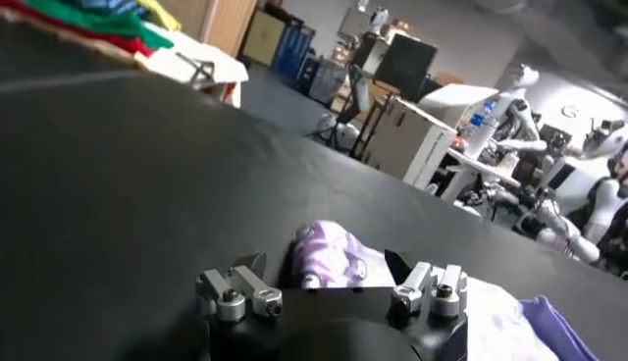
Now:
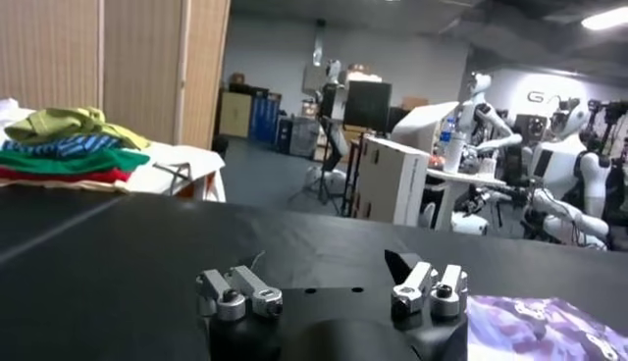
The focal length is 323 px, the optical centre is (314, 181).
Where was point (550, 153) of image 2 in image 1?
[572, 169]
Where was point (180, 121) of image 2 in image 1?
[209, 23]
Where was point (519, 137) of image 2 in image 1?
[544, 145]
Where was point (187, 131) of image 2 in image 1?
[214, 36]
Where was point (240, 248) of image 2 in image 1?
[257, 160]
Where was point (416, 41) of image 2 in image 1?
[472, 15]
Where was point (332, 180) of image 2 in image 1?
[343, 133]
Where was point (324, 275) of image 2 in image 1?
[339, 212]
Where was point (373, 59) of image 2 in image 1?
[420, 20]
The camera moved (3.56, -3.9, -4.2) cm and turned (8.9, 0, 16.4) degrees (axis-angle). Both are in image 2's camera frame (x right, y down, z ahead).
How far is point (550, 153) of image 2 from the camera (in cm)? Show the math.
Match in image 1: (572, 169)
Lens distortion: small
With the camera's turn undone = (572, 169) rotated by (-8.9, 0, -16.4) degrees = (562, 147)
Shift in x = 562 − 550 = 12 px
Pixels from centre = 562 − 314 = 248 px
Depth = (focal length × move right − pixels from centre × move ahead) / shift = (323 × 3.56 − 248 × (-4.2)) / 12 = (1149.88 − (-1041.6)) / 12 = 2191.48 / 12 = 182.6 cm
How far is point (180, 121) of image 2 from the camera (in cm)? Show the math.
Match in image 1: (209, 23)
Lens distortion: small
With the camera's turn undone = (209, 23) rotated by (-8.9, 0, -16.4) degrees = (183, 114)
Shift in y = 114 − 121 = -7 px, too small to triangulate
Estimated depth ≈ 204.2 cm
